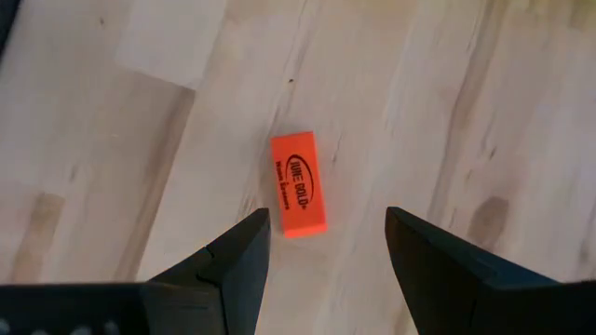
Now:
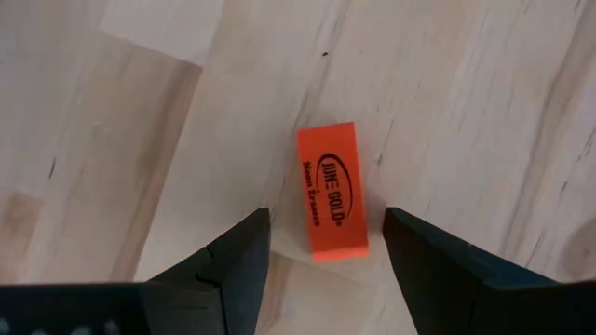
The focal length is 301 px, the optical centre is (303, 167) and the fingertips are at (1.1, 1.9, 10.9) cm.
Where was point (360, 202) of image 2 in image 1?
[320, 191]
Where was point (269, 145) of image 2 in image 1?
[249, 150]
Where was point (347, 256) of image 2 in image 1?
[311, 233]
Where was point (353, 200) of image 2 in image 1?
[314, 189]
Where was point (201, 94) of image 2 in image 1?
[195, 113]
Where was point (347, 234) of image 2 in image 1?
[310, 216]
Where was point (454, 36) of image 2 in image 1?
[385, 68]
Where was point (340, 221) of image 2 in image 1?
[304, 206]
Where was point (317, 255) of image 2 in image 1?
[288, 233]
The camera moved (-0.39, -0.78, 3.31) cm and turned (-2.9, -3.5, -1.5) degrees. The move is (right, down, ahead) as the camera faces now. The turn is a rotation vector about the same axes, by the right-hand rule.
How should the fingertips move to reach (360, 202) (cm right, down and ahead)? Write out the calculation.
Same point in image 1: (320, 191)
Lens distortion: small
Corrected for the turn = (320, 191) rotated by (2.9, 3.5, 1.5) degrees = (338, 176)
Shift in y = 176 − 202 = -26 px
Pixels from centre = 176 − 167 = 9 px
Depth = (focal length × move down − pixels from centre × move ahead) / shift = (301 × (-0.78) − 9 × 3.31) / (-26) = (-234.78 − 29.79) / (-26) = -264.57 / (-26) = 10.2 cm
Right of the camera = (x − centre x) × depth / focal length = (360 − 303) × 10.2 / 301 = 1.9 cm
Down from the camera = (y − centre y) × depth / focal length = (202 − 167) × 10.2 / 301 = 1.2 cm
From the fingertips = (right, down, depth) − fingertips = (1.9, 1.2, 10.2) − (1.1, 1.9, 10.9) = (0.8, -0.7, -0.7) cm
Between the fingers? yes
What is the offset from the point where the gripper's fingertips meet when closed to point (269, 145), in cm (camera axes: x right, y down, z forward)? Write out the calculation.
Same point in image 1: (249, 150)
Lens distortion: small
Corrected for the turn = (249, 150) rotated by (2.9, 3.5, 1.5) degrees = (268, 134)
Shift in y = 134 − 145 = -11 px
Pixels from centre = 134 − 167 = -33 px
Depth = (focal length × move down − pixels from centre × move ahead) / shift = (301 × (-0.78) − (-33) × 3.31) / (-11) = (-234.78 − (-109.23)) / (-11) = -125.55 / (-11) = 11.4 cm
Right of the camera = (x − centre x) × depth / focal length = (269 − 303) × 11.4 / 301 = -1.3 cm
Down from the camera = (y − centre y) × depth / focal length = (145 − 167) × 11.4 / 301 = -0.8 cm
From the fingertips = (right, down, depth) − fingertips = (-1.3, -0.8, 11.4) − (1.1, 1.9, 10.9) = (-2.4, -2.7, 0.5) cm
Between the fingers? no
